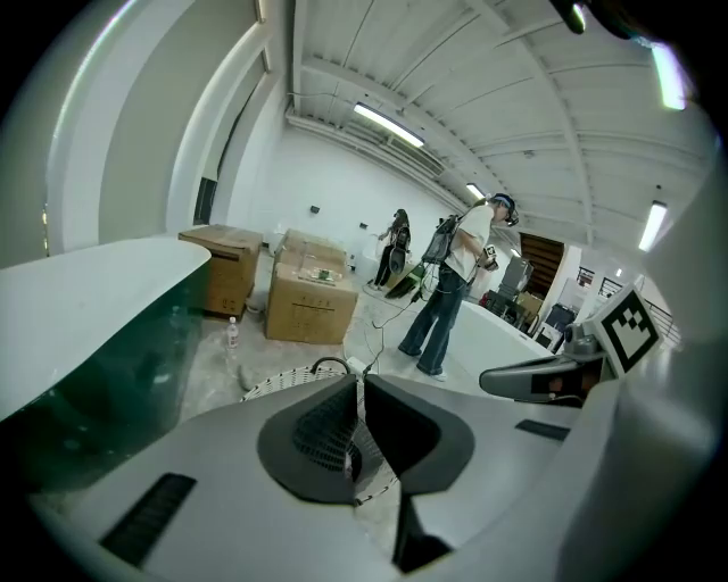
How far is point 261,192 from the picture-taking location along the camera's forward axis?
265.8 cm

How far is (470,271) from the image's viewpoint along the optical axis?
1.089 metres

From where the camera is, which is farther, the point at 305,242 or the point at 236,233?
the point at 236,233

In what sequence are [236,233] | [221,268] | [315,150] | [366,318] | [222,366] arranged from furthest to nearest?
[315,150], [366,318], [236,233], [221,268], [222,366]

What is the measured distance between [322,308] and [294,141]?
3427 mm

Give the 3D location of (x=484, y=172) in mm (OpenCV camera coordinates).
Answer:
(2177, -2089, 2275)

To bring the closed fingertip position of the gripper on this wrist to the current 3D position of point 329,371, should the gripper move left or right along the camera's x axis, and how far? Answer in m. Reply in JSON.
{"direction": "left", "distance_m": 0.103}

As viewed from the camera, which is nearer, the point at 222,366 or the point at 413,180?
the point at 222,366

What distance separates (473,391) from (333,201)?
3.709m

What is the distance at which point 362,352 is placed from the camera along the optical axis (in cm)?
126.6

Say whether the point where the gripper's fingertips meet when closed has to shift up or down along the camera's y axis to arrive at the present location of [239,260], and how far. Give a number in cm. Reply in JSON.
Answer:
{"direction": "up", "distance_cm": 22.6}

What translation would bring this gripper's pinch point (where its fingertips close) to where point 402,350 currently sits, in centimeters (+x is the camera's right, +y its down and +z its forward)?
(37.2, 49.4, 137.6)

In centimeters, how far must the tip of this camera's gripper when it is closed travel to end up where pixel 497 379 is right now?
13.0

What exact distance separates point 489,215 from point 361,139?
294.0 cm

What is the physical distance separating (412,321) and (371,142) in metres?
3.293

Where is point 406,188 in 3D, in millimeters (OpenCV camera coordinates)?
(1075, -2380, 3563)

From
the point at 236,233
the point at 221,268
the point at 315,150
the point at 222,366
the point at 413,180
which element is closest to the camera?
the point at 222,366

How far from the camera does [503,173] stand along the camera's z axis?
6.999 feet

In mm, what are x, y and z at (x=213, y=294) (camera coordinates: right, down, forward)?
(-920, 28, 883)

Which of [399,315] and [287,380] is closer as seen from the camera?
[287,380]

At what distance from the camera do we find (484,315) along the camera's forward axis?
1560mm

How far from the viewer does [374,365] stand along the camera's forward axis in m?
1.179

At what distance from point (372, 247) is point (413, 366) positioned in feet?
9.565

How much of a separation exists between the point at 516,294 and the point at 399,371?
397.3cm

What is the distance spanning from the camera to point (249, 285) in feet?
4.133

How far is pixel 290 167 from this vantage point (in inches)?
106.54

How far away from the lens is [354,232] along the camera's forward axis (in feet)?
11.896
